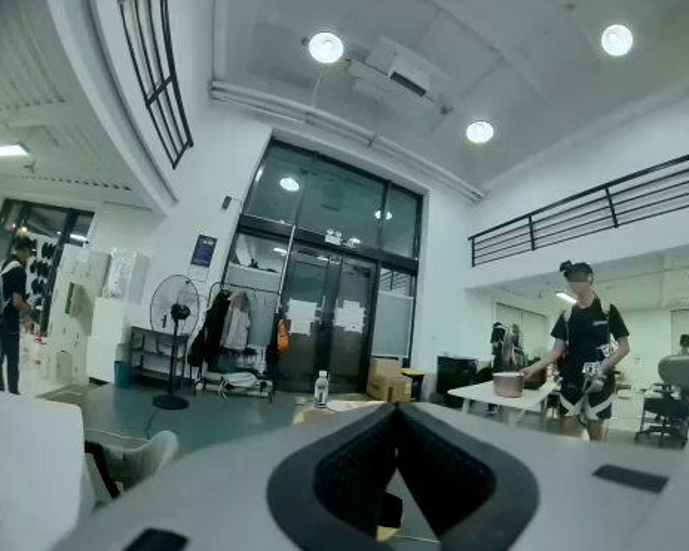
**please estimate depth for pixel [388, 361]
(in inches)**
143.1 in

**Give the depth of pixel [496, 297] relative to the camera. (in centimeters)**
483.9 cm

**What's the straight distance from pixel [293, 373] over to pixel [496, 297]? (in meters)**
5.033 m

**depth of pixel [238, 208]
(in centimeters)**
350.3 cm

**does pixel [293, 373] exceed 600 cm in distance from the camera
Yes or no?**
no

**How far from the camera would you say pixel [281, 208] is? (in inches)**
157.6 in

